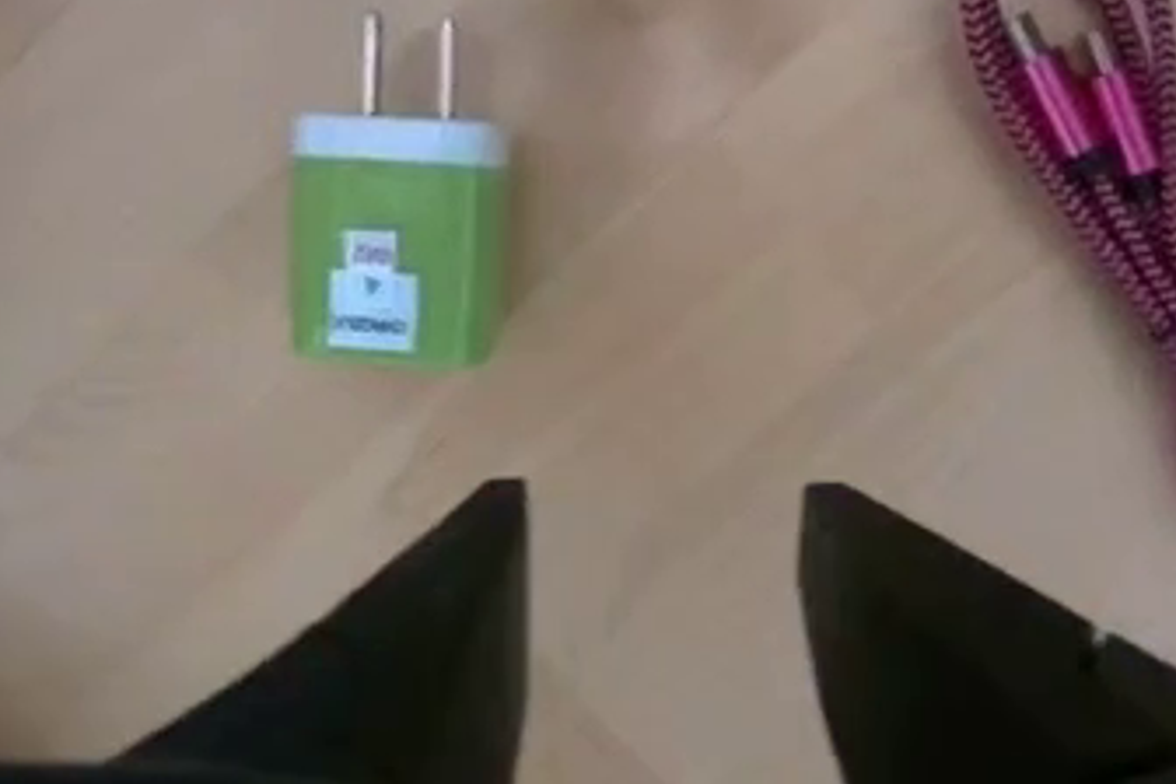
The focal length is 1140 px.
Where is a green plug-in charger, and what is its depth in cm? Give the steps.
Pixel: (397, 176)
Edge pixels: (291, 189), (504, 195)
Size in pixels = √((504 - 291)² + (195 - 189)²) = 213 px
Physical size ≈ 3.1 cm
Depth = focal length · physical size / size in pixels = 1140 · 3.1 / 213 = 16.6 cm
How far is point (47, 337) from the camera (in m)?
0.202
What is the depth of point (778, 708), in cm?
20.7
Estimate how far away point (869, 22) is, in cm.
19.1
